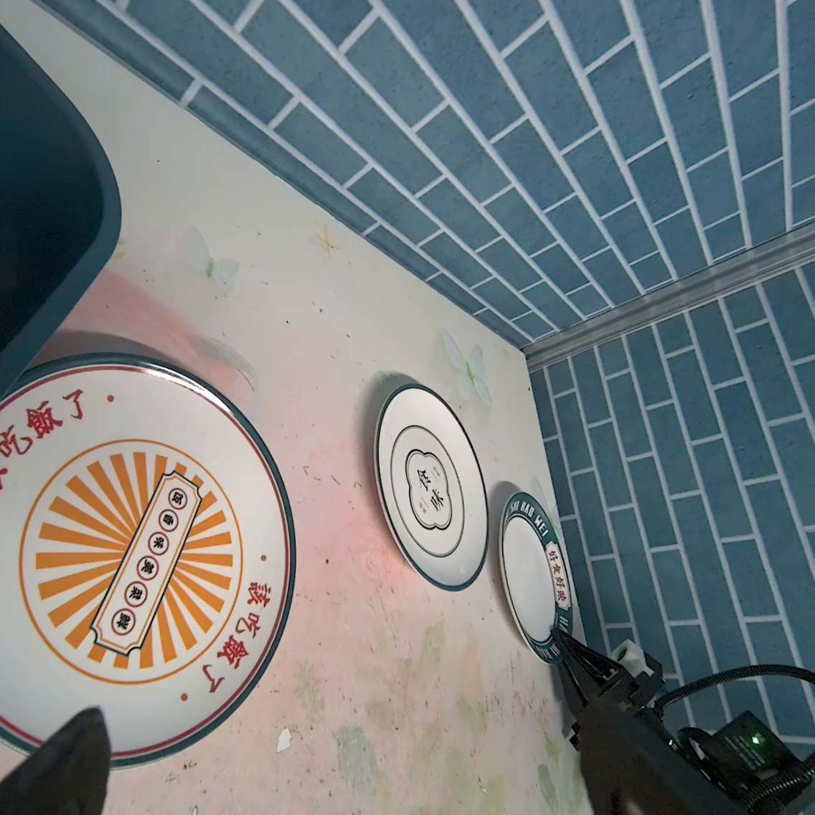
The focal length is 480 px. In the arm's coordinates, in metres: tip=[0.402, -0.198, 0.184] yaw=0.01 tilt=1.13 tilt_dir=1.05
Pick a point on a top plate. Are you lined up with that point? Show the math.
Top plate: pixel (430, 483)
Going straight down, the gripper lands at: (38, 709)
Error right in the image ≈ 0.300 m
Error up in the image ≈ 0.172 m
Image right, in the arm's axes = (cos(yaw), sin(yaw)) = (cos(0.01), sin(0.01)) = (1.000, 0.010)
Image up, in the arm's axes = (-sin(yaw), cos(yaw)) = (-0.010, 1.000)
Move = error right · image right + error up · image up = 0.300 · (1.000, 0.010) + 0.172 · (-0.010, 1.000) = (0.298, 0.175) m
New position = tip + move = (0.402, -0.198) + (0.298, 0.175) = (0.700, -0.023) m
Length of the move = √(0.298² + 0.175²) = 0.346 m
Lined up (within 0.02 m)? 0.346 ≥ 0.02, so no
